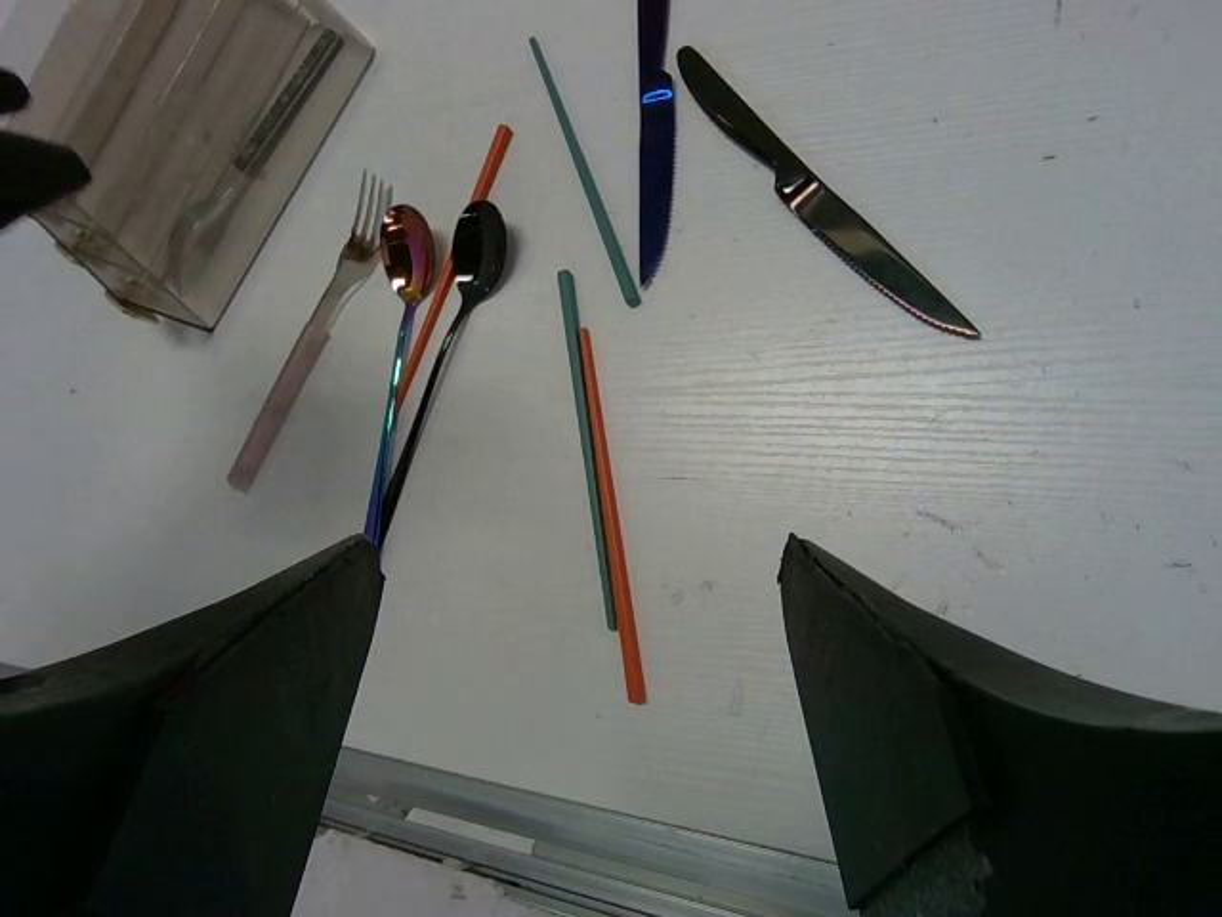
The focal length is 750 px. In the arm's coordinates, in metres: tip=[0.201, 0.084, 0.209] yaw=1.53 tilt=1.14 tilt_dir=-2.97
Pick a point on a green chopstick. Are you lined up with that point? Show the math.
Green chopstick: pixel (545, 71)
Spot straight below the gripper: (786, 595)
Offset right in the image: about -0.122 m
Offset up in the image: about 0.296 m
Image right, in the arm's axes = (cos(yaw), sin(yaw)) = (cos(1.53), sin(1.53)) = (0.041, 0.999)
Image up, in the arm's axes = (-sin(yaw), cos(yaw)) = (-0.999, 0.041)
Move = offset right * image right + offset up * image up = -0.122 * (0.041, 0.999) + 0.296 * (-0.999, 0.041) = (-0.301, -0.110) m
New position = tip + move = (0.201, 0.084) + (-0.301, -0.110) = (-0.100, -0.026) m
Distance to move = sqrt((-0.301)^2 + (-0.110)^2) = 0.320 m
Lined up (within 0.02 m)? 0.320 >= 0.02, so no
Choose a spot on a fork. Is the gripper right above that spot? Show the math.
Fork: pixel (358, 256)
Spot straight below the gripper: (786, 595)
Offset right in the image: about -0.255 m
Offset up in the image: about 0.211 m
Image right, in the arm's axes = (cos(yaw), sin(yaw)) = (cos(1.53), sin(1.53)) = (0.041, 0.999)
Image up, in the arm's axes = (-sin(yaw), cos(yaw)) = (-0.999, 0.041)
Move = offset right * image right + offset up * image up = -0.255 * (0.041, 0.999) + 0.211 * (-0.999, 0.041) = (-0.221, -0.246) m
New position = tip + move = (0.201, 0.084) + (-0.221, -0.246) = (-0.020, -0.162) m
Distance to move = sqrt((-0.221)^2 + (-0.246)^2) = 0.331 m
Lined up (within 0.02 m)? 0.331 >= 0.02, so no
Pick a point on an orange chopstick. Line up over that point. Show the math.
Orange chopstick: pixel (634, 673)
Spot straight below the gripper: (786, 595)
Offset right in the image: about -0.071 m
Offset up in the image: about -0.035 m
Image right, in the arm's axes = (cos(yaw), sin(yaw)) = (cos(1.53), sin(1.53)) = (0.041, 0.999)
Image up, in the arm's axes = (-sin(yaw), cos(yaw)) = (-0.999, 0.041)
Move = offset right * image right + offset up * image up = -0.071 * (0.041, 0.999) + (-0.035) * (-0.999, 0.041) = (0.032, -0.072) m
New position = tip + move = (0.201, 0.084) + (0.032, -0.072) = (0.233, 0.012) m
Distance to move = sqrt(0.032^2 + (-0.072)^2) = 0.079 m
Already lined up (within 0.02 m)? 0.079 >= 0.02, so no
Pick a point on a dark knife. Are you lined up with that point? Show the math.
Dark knife: pixel (816, 205)
Spot straight below the gripper: (786, 595)
Offset right in the image: about 0.023 m
Offset up in the image: about 0.176 m
Image right, in the arm's axes = (cos(yaw), sin(yaw)) = (cos(1.53), sin(1.53)) = (0.041, 0.999)
Image up, in the arm's axes = (-sin(yaw), cos(yaw)) = (-0.999, 0.041)
Move = offset right * image right + offset up * image up = 0.023 * (0.041, 0.999) + 0.176 * (-0.999, 0.041) = (-0.175, 0.030) m
New position = tip + move = (0.201, 0.084) + (-0.175, 0.030) = (0.026, 0.114) m
Distance to move = sqrt((-0.175)^2 + 0.030^2) = 0.178 m
Lined up (within 0.02 m)? 0.178 >= 0.02, so no
